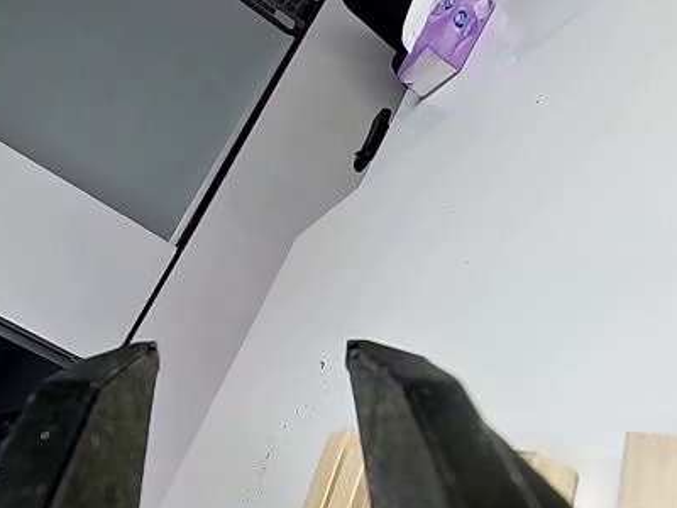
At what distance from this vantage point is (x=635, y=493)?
0.221m

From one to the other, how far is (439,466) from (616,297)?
275 mm

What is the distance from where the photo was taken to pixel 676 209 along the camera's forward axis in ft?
1.001

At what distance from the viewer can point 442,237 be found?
0.520 metres

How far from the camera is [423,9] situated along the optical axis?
0.830 m

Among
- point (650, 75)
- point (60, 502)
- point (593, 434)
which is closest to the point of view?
point (60, 502)

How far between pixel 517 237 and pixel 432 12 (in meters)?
0.494

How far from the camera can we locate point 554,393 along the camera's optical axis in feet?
0.966

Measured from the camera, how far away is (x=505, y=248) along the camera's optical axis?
41.7cm

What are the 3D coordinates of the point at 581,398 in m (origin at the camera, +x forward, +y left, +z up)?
(0.278, -0.125, -0.076)

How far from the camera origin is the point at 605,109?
417 mm

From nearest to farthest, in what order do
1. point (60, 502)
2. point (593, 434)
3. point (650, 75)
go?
1. point (60, 502)
2. point (593, 434)
3. point (650, 75)

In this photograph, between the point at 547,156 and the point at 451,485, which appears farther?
the point at 547,156

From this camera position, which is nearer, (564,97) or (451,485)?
(451,485)

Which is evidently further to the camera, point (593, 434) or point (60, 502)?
point (593, 434)

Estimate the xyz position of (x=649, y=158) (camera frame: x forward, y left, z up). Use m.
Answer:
(0.346, -0.184, 0.055)

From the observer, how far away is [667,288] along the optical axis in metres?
0.277

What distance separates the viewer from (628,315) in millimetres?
287

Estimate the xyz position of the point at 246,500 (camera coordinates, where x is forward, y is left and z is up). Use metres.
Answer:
(0.576, 0.109, -0.295)

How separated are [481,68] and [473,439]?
28.58 inches

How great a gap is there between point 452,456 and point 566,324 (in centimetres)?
28.3

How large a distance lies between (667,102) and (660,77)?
0.105 ft

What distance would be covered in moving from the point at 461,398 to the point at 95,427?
0.166 feet
